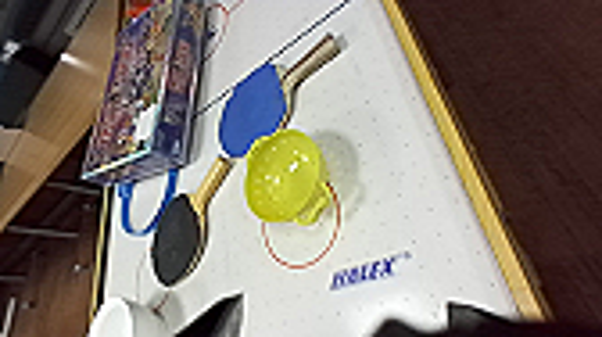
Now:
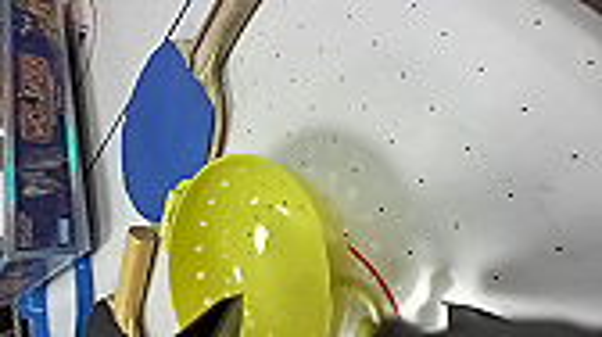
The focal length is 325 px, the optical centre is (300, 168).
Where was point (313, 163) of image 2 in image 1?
[326, 146]
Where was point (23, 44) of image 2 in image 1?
[181, 33]
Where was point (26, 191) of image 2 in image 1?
[165, 119]
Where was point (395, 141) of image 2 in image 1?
[361, 145]
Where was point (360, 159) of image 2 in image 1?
[345, 149]
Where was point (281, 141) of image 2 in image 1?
[313, 133]
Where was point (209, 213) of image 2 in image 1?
[272, 153]
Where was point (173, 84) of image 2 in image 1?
[268, 87]
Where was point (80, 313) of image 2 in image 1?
[166, 198]
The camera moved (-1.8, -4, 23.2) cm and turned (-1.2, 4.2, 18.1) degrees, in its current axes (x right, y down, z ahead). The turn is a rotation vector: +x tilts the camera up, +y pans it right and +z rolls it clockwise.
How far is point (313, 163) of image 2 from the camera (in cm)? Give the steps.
Same point in image 1: (326, 146)
Lens distortion: small
Corrected for the turn = (326, 146) rotated by (1.2, -4.2, -18.1) degrees = (293, 136)
Parallax in y = 136 − 163 = -27 px
Pixels from centre = 136 − 168 = -32 px
Depth = (focal length × move down − pixels from centre × move ahead) / parallax = (325 × (-4) − (-32) × 23.2) / (-27) = (-1300 − (-742.4)) / (-27) = -557.6 / (-27) = 20.7 cm
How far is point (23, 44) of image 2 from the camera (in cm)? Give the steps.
Same point in image 1: (181, 33)
Lens distortion: small
Corrected for the turn = (181, 33) rotated by (1.2, -4.2, -18.1) degrees = (113, 70)
Parallax in x = 113 − 23 = 90 px
Pixels from centre = 113 − 300 = -187 px
Depth = (focal length × move right − pixels from centre × move ahead) / parallax = (325 × (-1.8) − (-187) × 23.2) / 90 = (-585 − (-4338.4)) / 90 = 3753.4 / 90 = 41.7 cm
